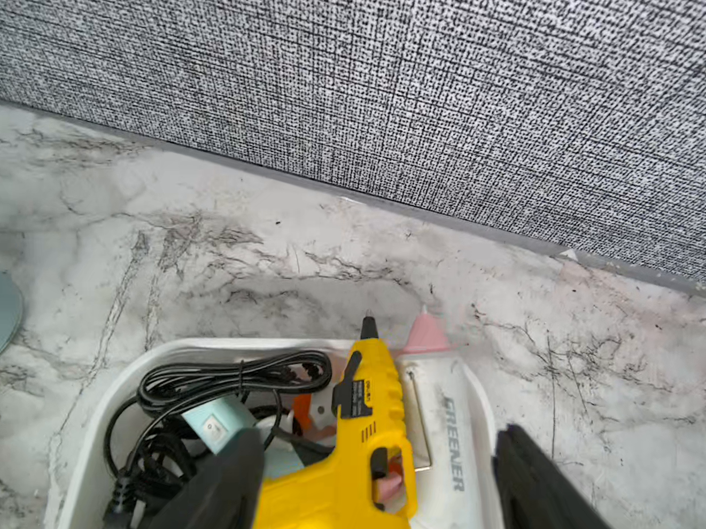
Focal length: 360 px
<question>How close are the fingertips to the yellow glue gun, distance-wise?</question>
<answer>about 94 millimeters</answer>
